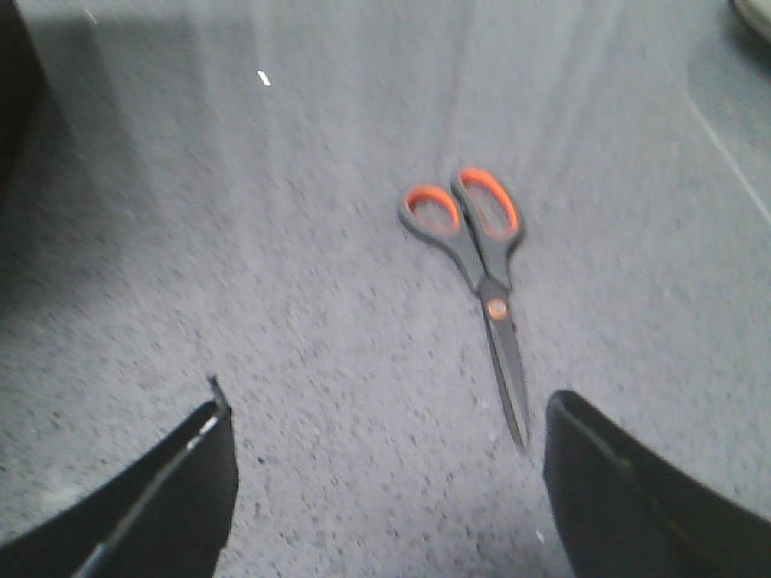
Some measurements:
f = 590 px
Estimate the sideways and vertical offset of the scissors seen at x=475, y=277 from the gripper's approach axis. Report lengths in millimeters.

right: 53 mm / down: 53 mm

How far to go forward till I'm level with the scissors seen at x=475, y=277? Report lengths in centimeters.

22.8 cm

